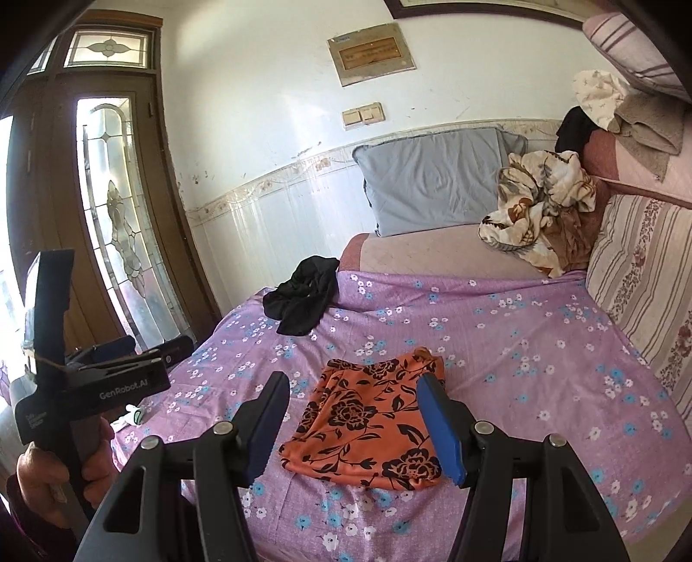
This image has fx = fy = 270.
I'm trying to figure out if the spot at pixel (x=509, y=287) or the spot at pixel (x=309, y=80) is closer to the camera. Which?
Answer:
spot at pixel (x=509, y=287)
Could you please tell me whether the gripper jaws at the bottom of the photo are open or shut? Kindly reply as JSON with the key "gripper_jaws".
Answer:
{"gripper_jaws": "open"}
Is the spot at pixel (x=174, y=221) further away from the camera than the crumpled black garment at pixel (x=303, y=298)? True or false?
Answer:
true
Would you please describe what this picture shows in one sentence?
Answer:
A hand-held gripper is in front of an orange cloth with black flowers, laid on a purple floral cover in a room with pillows, other crumpled fabrics and a wooden door with patterned glass.
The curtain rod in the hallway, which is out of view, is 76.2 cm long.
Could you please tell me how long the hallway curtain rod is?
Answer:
It is 76.2 cm long.
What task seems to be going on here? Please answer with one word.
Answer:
Folding
